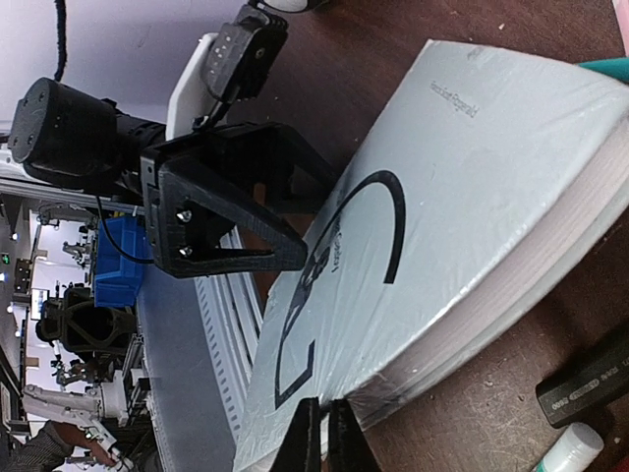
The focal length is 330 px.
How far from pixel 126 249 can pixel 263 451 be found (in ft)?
2.17

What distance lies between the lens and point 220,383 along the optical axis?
13.60 inches

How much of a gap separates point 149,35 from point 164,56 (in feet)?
0.15

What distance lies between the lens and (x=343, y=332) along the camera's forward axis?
0.338ft

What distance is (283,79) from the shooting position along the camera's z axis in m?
0.33

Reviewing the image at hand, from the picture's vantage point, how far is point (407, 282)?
83 millimetres

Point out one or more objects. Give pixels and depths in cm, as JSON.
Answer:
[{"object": "book", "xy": [442, 197], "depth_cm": 8.4}, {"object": "black marker", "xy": [585, 379], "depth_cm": 9.6}]

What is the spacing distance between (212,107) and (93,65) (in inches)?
17.98

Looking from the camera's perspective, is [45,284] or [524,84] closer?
[524,84]

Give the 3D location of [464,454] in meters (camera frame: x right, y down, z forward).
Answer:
(0.077, 0.117, 0.138)

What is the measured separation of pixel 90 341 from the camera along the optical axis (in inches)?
80.61

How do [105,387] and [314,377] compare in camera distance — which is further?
[105,387]

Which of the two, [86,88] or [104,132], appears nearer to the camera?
[104,132]

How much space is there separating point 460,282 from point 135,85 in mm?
616

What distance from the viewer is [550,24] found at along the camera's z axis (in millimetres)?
125

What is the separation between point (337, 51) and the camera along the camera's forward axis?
0.26 metres

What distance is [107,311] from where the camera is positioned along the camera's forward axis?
7.367 feet

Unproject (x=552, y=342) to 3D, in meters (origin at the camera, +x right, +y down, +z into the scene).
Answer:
(0.104, 0.049, 0.118)
